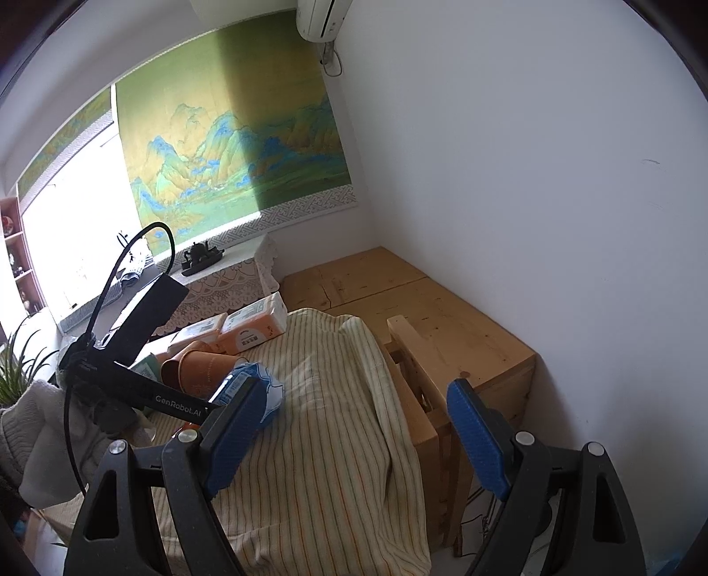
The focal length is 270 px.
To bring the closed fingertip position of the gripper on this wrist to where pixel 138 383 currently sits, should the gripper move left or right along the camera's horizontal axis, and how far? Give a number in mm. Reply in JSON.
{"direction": "left", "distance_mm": 137}

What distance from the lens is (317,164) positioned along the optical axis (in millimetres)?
1538

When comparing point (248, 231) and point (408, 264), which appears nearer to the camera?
point (408, 264)

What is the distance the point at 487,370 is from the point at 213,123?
1.899 meters

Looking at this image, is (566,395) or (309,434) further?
(566,395)

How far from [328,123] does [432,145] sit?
985 mm

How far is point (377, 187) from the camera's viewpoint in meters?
1.476

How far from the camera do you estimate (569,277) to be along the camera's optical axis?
0.455m

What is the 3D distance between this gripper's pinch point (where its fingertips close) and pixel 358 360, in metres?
0.233

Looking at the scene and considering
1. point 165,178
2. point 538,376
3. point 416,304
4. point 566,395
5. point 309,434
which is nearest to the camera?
point 309,434

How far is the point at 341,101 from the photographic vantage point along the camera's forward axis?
4.527 ft

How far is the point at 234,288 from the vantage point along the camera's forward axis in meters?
1.050

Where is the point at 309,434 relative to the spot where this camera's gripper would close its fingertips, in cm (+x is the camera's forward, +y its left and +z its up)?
(11.1, 4.5, -8.6)

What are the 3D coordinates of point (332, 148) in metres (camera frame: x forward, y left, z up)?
(1.511, 0.148, 0.998)

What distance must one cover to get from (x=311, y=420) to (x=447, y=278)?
941mm

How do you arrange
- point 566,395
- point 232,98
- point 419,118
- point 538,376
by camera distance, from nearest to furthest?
point 566,395, point 538,376, point 419,118, point 232,98

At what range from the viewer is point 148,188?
1.286 m

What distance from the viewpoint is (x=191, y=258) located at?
1176 millimetres

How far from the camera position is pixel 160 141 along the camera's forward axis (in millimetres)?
1177

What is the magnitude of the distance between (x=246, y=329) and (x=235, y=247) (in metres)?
1.241

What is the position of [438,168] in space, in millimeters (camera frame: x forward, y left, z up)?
(819, -283, 474)

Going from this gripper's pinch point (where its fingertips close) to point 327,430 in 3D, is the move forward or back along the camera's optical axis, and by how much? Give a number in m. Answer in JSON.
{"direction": "forward", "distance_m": 0.113}

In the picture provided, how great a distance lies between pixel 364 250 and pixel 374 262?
29.5cm

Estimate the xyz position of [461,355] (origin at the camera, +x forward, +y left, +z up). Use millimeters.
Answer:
(743, -306, -139)

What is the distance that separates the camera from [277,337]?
0.422 m

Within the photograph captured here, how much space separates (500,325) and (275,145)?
5.123ft

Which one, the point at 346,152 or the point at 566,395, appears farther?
the point at 346,152
